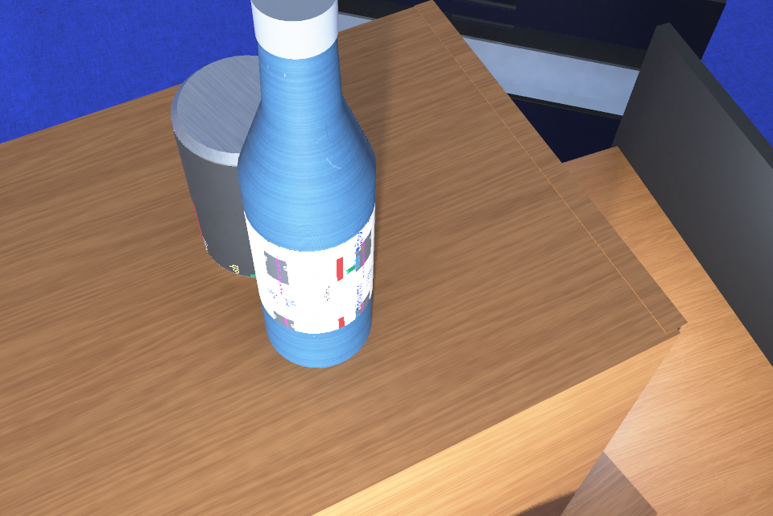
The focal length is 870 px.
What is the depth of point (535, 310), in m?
0.497
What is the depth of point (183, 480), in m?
0.437
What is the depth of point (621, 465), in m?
1.034
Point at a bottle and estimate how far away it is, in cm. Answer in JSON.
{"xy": [307, 189], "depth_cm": 34.9}
